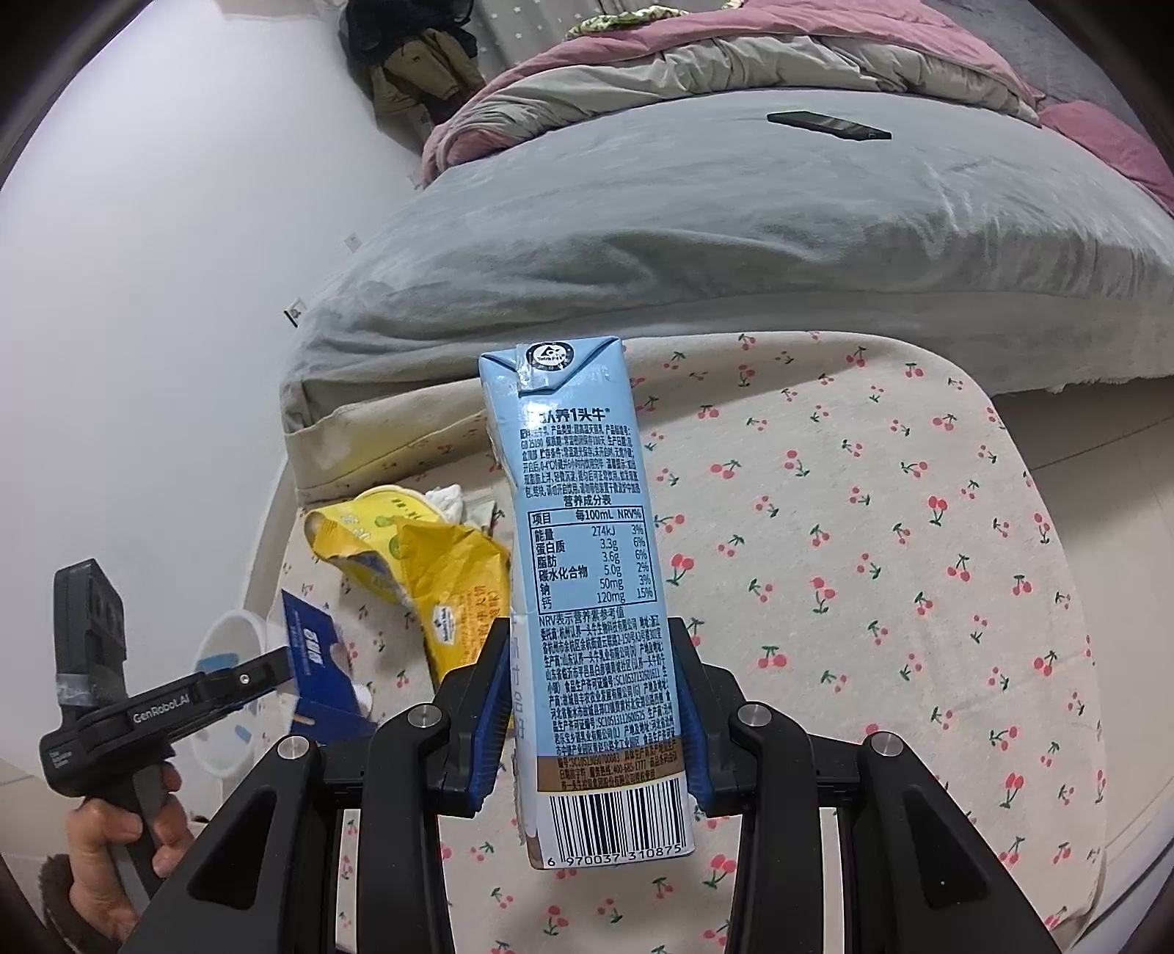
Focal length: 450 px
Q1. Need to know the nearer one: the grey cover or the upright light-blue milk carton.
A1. The upright light-blue milk carton.

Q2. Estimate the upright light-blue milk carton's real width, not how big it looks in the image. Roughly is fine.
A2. ~3 cm.

